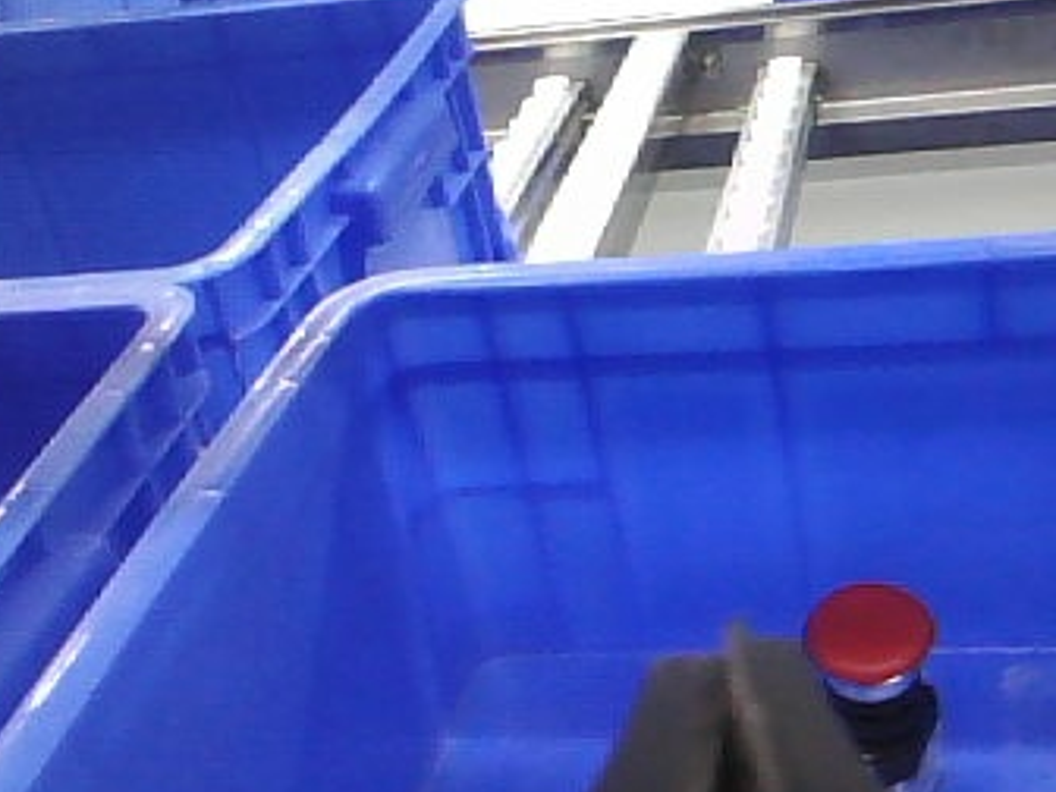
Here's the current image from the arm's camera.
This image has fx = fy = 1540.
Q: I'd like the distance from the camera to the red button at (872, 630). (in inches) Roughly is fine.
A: The scene depth at the red button at (872, 630) is 18 in.
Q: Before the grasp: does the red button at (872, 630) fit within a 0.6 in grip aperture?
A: No
